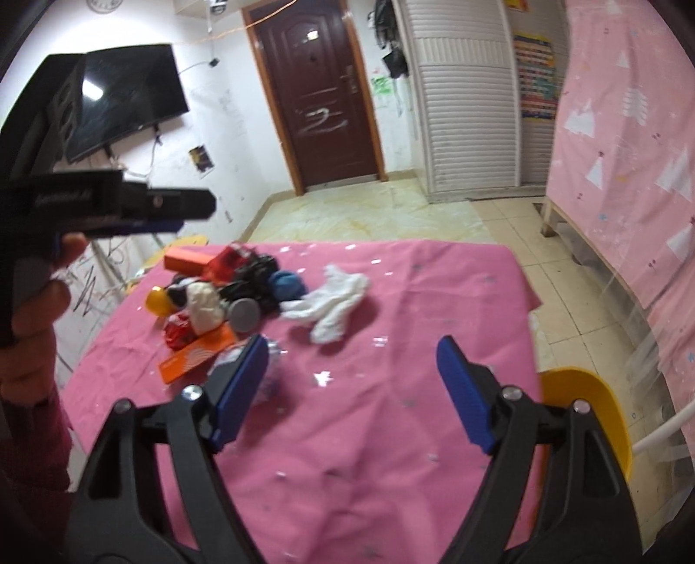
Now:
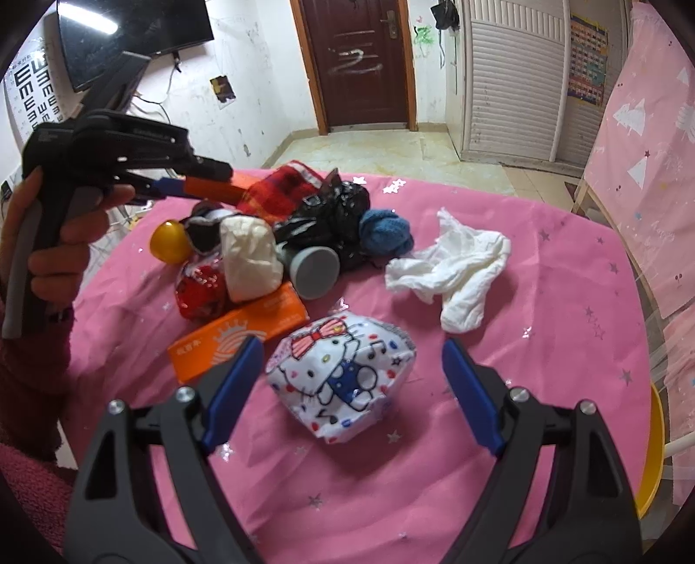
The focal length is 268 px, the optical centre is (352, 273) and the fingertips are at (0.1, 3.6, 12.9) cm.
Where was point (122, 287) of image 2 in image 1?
[125, 334]
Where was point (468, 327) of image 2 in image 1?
[327, 340]
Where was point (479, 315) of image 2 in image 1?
[338, 332]
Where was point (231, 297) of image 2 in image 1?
[195, 333]
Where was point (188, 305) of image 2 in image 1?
[171, 339]
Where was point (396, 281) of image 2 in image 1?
[283, 315]
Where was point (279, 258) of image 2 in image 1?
[221, 307]
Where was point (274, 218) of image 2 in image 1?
[222, 282]
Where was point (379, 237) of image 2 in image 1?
[281, 288]
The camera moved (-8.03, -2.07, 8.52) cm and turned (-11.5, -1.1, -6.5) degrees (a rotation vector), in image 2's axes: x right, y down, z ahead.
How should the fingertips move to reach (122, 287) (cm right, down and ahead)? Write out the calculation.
In image 1: (125, 334)
Lens distortion: too large to triangulate
Depth ~ 21.0 cm
Right of the camera ~ -24.9 cm
Down from the camera ~ 1.5 cm
Offset = (right, down, depth) - fingertips = (-24.9, 1.5, 21.0) - (0.1, 3.6, 12.9) = (-25.0, -2.1, 8.1) cm
If I closed now, would that point be between the fingertips? no
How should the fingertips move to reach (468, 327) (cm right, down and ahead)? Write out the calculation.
In image 1: (327, 340)
Lens distortion: too large to triangulate
Depth ~ 13.3 cm
Right of the camera ~ 6.2 cm
Down from the camera ~ 2.9 cm
Offset = (right, down, depth) - fingertips = (6.2, 2.9, 13.3) - (0.1, 3.6, 12.9) = (6.1, -0.7, 0.4) cm
If I closed now, would that point be between the fingertips? no
